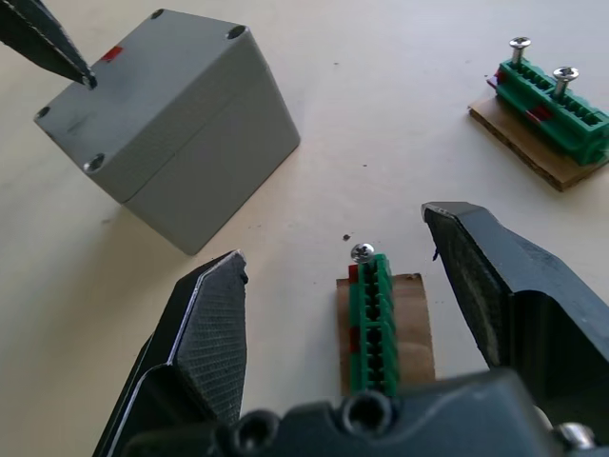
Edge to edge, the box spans 3 inches.
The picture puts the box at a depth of 5 inches.
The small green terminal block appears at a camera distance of 4 inches.
